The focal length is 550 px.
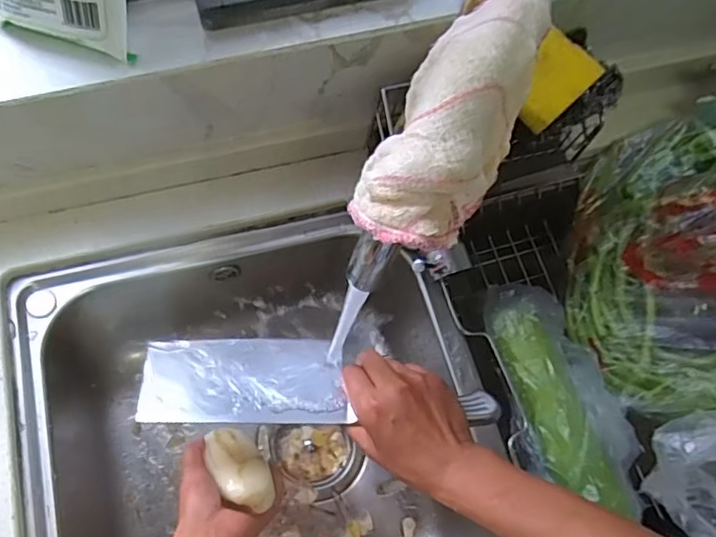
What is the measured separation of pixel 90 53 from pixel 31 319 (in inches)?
10.68

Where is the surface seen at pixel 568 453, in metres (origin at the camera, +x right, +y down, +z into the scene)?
(0.194, 0.176, 0.535)

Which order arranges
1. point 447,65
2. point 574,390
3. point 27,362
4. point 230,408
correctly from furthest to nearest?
point 574,390 → point 27,362 → point 230,408 → point 447,65

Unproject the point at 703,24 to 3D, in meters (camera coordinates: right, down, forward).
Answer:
(0.429, -0.303, 0.801)

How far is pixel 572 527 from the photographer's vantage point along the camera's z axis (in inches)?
14.43

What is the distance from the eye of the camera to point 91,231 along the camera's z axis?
22.85 inches

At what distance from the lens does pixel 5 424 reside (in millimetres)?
474

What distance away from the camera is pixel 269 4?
0.50 meters

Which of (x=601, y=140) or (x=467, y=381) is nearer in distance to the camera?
(x=467, y=381)

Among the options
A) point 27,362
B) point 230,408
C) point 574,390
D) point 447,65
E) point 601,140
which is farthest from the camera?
point 601,140

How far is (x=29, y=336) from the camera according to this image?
0.53m

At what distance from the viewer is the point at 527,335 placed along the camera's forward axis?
59.1 centimetres

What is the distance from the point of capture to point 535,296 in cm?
62.1

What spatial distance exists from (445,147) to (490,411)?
0.27 meters

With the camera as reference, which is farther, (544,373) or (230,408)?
(544,373)

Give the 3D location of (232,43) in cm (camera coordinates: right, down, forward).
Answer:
(-11.4, -19.9, 50.0)

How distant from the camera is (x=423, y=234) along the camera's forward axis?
279mm

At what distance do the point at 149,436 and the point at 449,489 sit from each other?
1.412ft

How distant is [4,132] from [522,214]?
24.04 inches

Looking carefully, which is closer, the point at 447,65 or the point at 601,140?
the point at 447,65

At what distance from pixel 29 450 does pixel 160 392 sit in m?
0.17

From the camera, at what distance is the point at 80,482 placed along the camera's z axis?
1.923 feet

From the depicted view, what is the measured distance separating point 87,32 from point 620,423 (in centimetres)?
60.5
